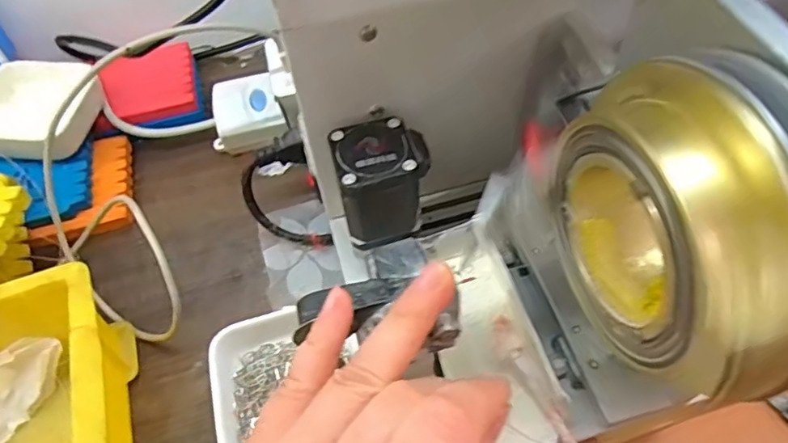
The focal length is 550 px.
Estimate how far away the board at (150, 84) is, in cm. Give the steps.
Edges: (105, 97), (197, 73)
Physical span: about 7.7 cm
Span in the image = sqrt((197 - 105)^2 + (97 - 73)^2) = 95 px
Distance from the camera = focal length * physical span / span in the image = 550 * 7.7 / 95 = 44.6 cm
